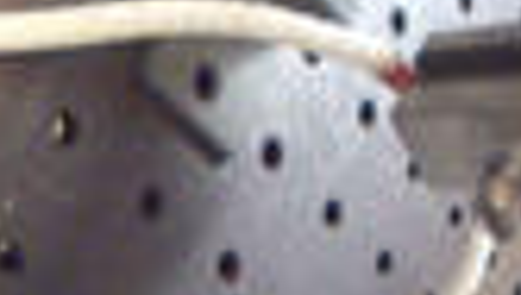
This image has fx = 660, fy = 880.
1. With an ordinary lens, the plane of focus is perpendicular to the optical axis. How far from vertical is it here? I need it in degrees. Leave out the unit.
55
